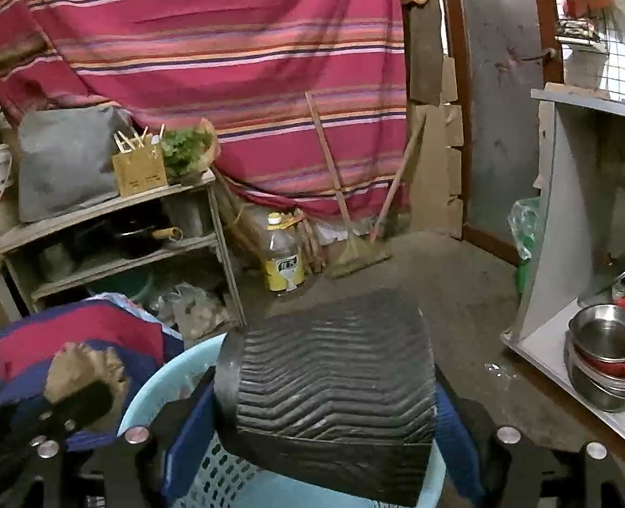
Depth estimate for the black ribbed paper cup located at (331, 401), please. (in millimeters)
89

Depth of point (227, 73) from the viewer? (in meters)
1.156

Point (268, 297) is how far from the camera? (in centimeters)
132.6

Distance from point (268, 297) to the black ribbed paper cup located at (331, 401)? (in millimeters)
1256

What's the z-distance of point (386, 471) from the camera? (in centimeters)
8.4

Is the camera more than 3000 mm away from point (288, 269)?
no

